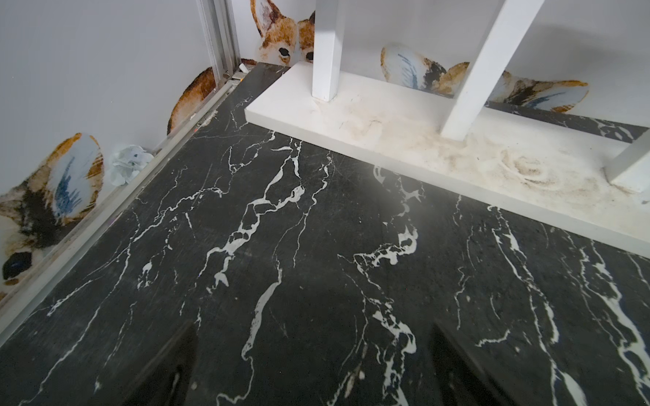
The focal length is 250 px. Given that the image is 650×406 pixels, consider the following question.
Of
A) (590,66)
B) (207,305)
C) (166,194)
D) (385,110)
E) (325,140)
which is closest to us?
(207,305)

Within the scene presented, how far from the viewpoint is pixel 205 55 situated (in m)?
0.371

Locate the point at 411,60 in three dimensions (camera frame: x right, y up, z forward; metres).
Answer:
(0.128, 0.199, 0.364)

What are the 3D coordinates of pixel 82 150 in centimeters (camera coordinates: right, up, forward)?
(-24.2, 4.9, 23.2)

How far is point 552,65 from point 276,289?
43.8 centimetres

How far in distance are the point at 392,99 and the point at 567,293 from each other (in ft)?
0.794

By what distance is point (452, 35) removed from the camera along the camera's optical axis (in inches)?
13.11

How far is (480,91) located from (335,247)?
0.191m

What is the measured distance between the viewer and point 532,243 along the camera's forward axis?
0.708 feet

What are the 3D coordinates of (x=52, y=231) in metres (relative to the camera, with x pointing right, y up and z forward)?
(-0.261, -0.025, 0.224)

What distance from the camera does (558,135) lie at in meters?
0.286

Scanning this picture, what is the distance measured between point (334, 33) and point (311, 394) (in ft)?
0.933

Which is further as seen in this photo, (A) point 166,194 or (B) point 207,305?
(A) point 166,194

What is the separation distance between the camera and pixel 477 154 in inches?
10.17

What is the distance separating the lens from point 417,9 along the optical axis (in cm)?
32.0

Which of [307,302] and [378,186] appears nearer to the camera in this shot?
[307,302]

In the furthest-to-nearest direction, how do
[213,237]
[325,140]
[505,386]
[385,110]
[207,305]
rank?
[385,110] → [325,140] → [213,237] → [207,305] → [505,386]

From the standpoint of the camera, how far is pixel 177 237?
19.5 cm

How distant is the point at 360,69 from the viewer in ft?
1.270

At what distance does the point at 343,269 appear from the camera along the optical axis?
0.624 ft

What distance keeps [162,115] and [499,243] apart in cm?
40.4

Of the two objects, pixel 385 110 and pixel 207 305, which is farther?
pixel 385 110

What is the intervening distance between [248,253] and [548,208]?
0.256 metres
